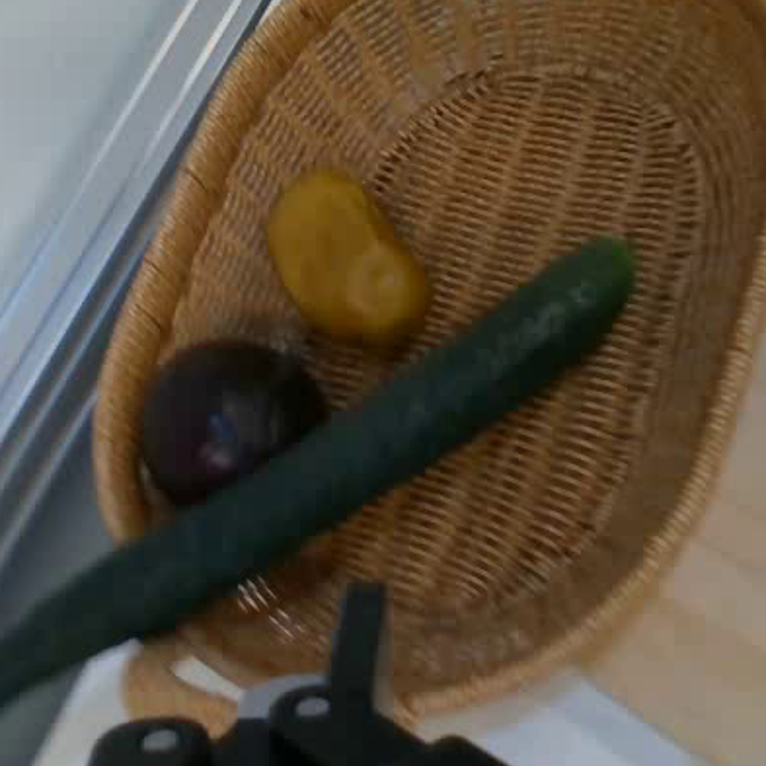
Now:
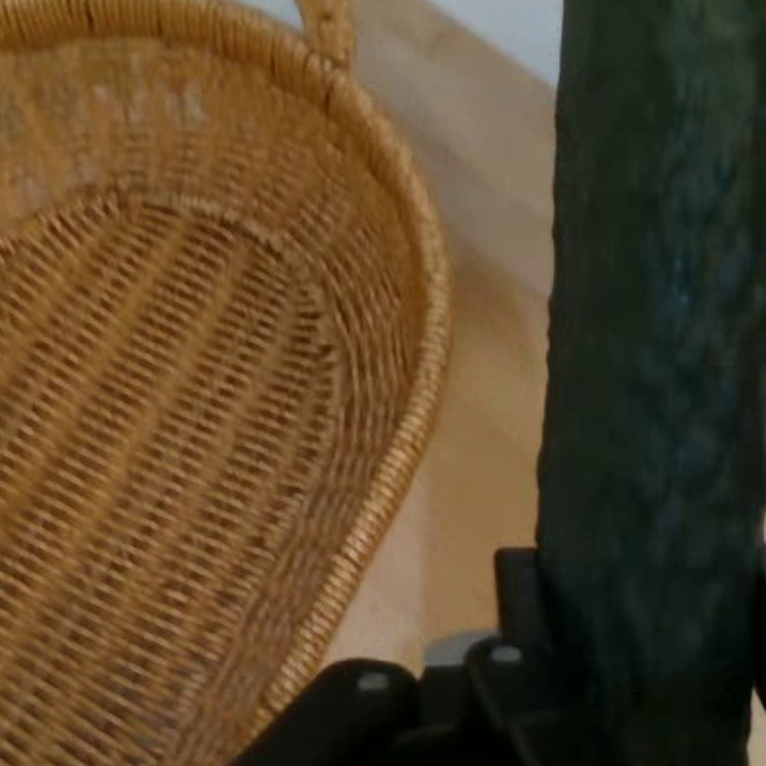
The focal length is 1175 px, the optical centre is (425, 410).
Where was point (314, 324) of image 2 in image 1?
[669, 131]
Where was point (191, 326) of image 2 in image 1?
[569, 157]
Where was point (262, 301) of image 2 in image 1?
[621, 124]
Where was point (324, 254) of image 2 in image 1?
[665, 78]
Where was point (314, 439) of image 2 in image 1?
[690, 214]
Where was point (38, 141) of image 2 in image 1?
[419, 47]
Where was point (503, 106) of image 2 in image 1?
out of view
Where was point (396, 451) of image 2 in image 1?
out of view
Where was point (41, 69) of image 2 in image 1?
out of view
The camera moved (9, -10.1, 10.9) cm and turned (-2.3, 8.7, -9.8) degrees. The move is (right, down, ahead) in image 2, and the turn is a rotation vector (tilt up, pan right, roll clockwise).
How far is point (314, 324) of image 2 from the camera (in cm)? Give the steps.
In image 1: (669, 131)
Lens distortion: small
Corrected for the turn = (669, 131) rotated by (2.3, -8.7, 9.8) degrees = (537, 118)
Parallax in x = 537 - 314 = 223 px
Pixels from centre = 537 - 425 = 112 px
Depth = (focal length * move right - pixels from centre * move ahead) / parallax = (1175 * 9 - 112 * 10.9) / 223 = (10575 - 1220.8) / 223 = 9354.2 / 223 = 41.9 cm
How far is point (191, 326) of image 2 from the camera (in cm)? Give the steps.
In image 1: (569, 157)
Lens distortion: small
Corrected for the turn = (569, 157) rotated by (2.3, -8.7, 9.8) degrees = (436, 123)
Parallax in x = 436 - 191 = 245 px
Pixels from centre = 436 - 425 = 11 px
Depth = (focal length * move right - pixels from centre * move ahead) / parallax = (1175 * 9 - 11 * 10.9) / 245 = (10575 - 119.9) / 245 = 10455.1 / 245 = 42.7 cm
